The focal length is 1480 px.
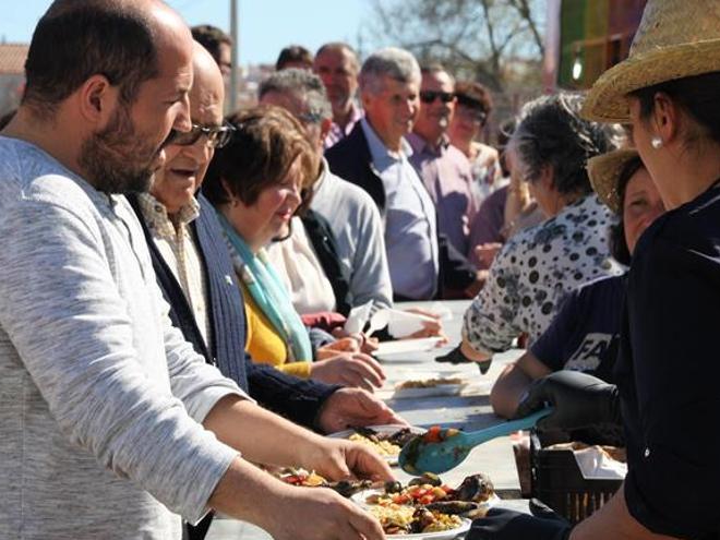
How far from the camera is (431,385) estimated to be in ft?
16.0

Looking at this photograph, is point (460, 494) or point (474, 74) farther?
point (474, 74)

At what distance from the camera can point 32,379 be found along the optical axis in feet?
7.31

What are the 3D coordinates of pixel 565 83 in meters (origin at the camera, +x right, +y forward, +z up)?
(1.13, 8.14, 1.02)

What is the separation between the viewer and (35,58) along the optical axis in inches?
91.6

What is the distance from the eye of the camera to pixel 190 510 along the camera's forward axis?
2.16 meters

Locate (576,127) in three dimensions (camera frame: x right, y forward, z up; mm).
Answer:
(696, 4763, 459)

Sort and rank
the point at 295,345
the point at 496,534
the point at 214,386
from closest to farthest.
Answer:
the point at 496,534
the point at 214,386
the point at 295,345

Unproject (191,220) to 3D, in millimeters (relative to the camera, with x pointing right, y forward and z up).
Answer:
(-402, 3543, 117)

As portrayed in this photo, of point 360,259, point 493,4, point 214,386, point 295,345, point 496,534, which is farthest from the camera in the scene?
point 493,4

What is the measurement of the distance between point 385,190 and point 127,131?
4.99 metres

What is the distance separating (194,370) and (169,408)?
0.74 meters

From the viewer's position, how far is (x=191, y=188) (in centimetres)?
348

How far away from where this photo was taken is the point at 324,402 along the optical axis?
12.0 feet

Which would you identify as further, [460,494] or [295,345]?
[295,345]

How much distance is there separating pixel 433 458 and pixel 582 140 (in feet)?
6.48

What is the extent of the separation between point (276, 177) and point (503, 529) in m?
2.36

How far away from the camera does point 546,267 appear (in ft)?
15.1

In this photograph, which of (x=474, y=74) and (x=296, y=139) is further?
(x=474, y=74)

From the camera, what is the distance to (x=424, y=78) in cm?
944

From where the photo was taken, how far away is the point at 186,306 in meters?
3.21

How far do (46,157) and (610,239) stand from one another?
228 centimetres

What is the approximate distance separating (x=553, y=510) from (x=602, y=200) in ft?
4.19
